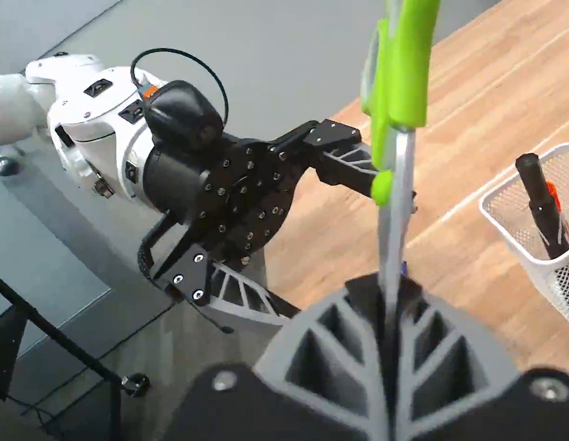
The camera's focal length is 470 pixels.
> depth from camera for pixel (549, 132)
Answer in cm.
51.4 centimeters
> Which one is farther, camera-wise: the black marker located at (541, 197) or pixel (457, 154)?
pixel (457, 154)
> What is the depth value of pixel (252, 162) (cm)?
29.7 centimeters
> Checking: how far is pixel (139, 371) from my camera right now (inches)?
81.6 inches
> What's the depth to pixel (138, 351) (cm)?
220.9 centimeters
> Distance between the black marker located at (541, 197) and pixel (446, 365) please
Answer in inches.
9.0 inches
